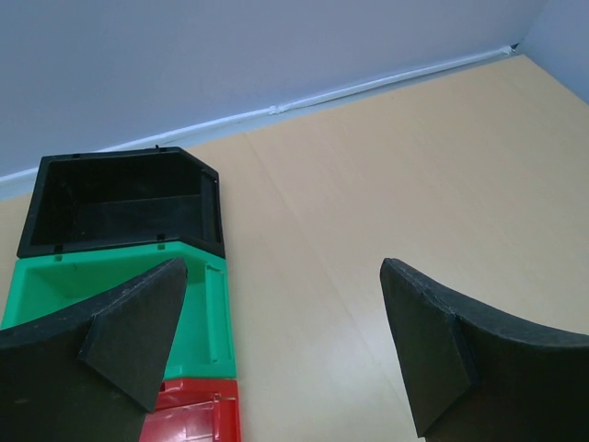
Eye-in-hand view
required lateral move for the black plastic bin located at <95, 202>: left
